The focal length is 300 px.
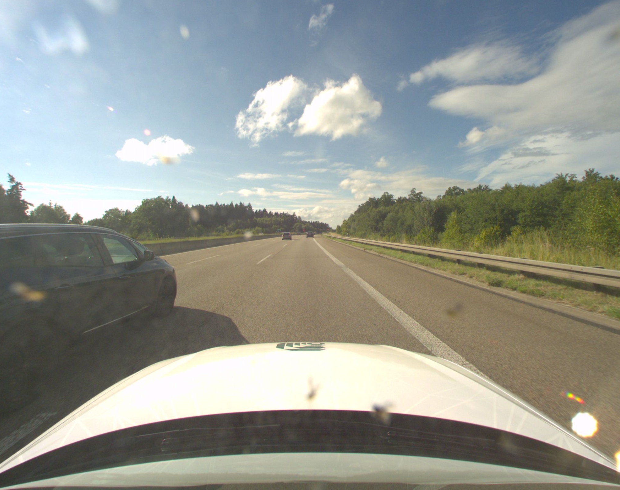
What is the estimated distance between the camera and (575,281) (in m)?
7.11

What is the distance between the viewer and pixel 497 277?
8.77m

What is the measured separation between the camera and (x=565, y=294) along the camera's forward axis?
6609mm

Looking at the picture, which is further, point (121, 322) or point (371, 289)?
point (371, 289)

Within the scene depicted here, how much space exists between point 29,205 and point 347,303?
96.8 m

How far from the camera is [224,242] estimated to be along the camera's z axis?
39.1m

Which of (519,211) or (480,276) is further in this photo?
(519,211)

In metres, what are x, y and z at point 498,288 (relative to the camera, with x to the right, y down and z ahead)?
(4.92, 1.11, 8.08)

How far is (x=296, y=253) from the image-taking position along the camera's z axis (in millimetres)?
21247

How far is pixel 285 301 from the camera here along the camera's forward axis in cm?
651

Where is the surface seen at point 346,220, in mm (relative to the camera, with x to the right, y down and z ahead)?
(9567, -6421, 79681)

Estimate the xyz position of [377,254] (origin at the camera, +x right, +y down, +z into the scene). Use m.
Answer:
(4.57, 0.58, 20.62)

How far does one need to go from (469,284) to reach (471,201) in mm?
58495

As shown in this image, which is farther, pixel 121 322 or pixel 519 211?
pixel 519 211

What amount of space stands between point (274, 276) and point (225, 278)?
168 cm

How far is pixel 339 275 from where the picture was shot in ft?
34.1

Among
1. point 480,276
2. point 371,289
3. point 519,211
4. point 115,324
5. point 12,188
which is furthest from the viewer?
point 12,188

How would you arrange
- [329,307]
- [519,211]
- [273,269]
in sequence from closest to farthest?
[329,307]
[273,269]
[519,211]

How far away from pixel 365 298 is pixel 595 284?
15.1 ft

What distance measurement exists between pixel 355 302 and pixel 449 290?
2.89 metres

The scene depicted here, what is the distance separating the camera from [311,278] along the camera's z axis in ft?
31.8

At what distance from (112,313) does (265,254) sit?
56.2ft

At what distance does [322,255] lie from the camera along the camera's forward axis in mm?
19413
